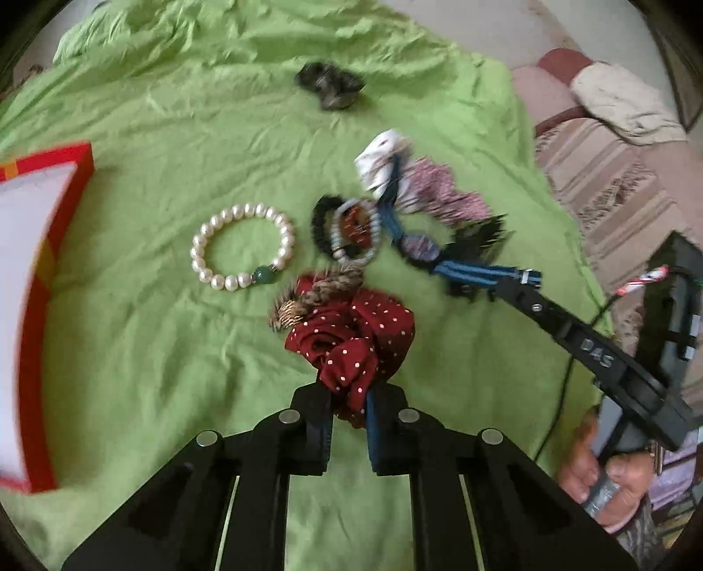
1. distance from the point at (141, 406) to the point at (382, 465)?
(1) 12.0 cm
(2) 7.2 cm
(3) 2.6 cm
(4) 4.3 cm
1
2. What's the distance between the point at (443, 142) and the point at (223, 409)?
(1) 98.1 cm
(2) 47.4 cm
2
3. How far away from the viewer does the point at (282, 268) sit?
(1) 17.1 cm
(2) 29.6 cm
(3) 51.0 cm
1
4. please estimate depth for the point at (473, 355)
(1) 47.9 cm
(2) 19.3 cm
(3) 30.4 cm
2
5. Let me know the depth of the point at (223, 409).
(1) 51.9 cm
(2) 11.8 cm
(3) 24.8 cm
2
